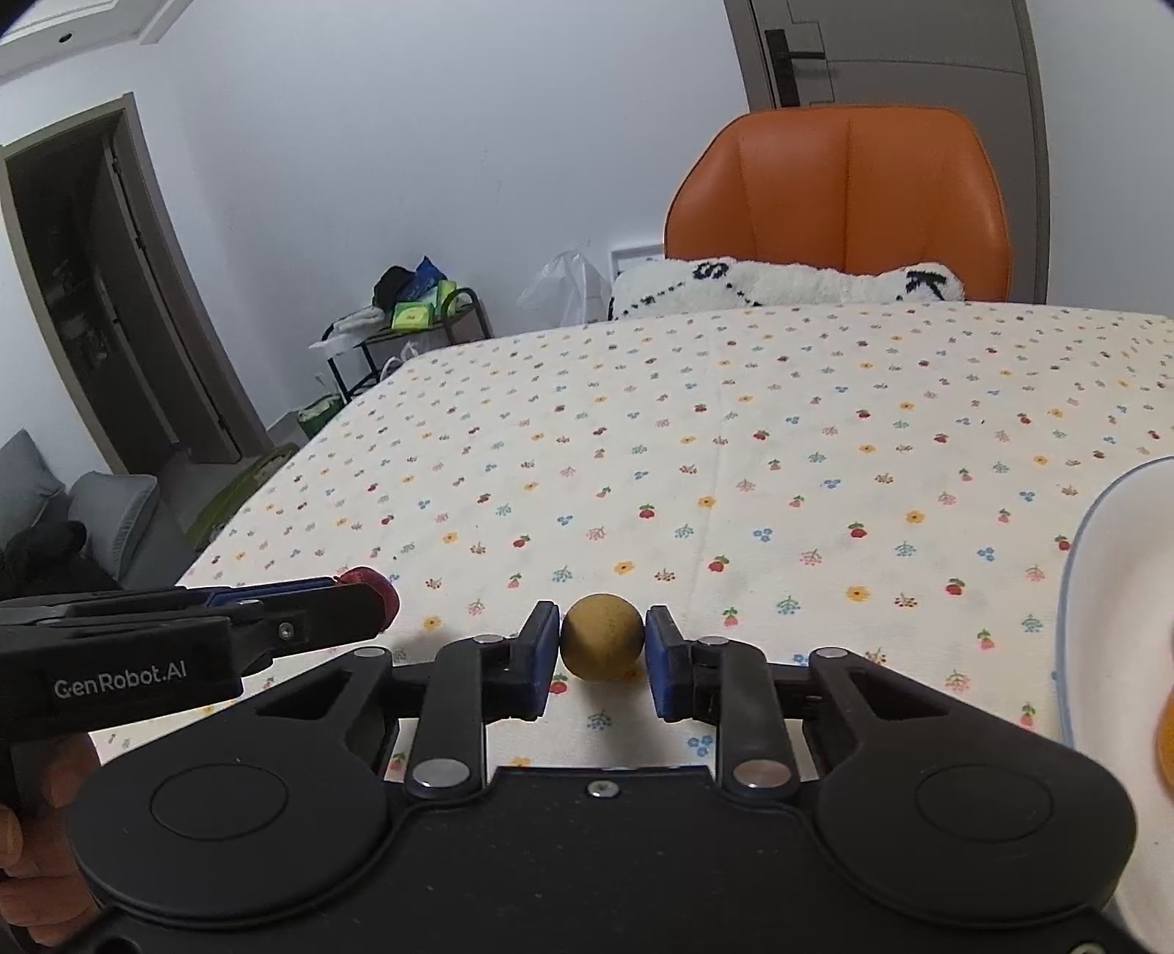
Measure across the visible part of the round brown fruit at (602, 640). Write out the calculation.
Actual size ≈ 2.2 cm
Edges: (600, 681), (605, 593)
Size in the image = √((605 - 600)² + (681 - 593)²) = 88 px
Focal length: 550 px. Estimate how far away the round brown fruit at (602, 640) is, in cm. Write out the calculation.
Depth = focal length · actual size / size in the image = 550 · 2.2 / 88 = 13.8 cm
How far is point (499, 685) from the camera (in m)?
0.093
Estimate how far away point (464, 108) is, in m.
1.381
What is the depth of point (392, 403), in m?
0.415
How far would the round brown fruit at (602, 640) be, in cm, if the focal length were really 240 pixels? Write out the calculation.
Depth = focal length · actual size / size in the image = 240 · 2.2 / 88 = 6.0 cm
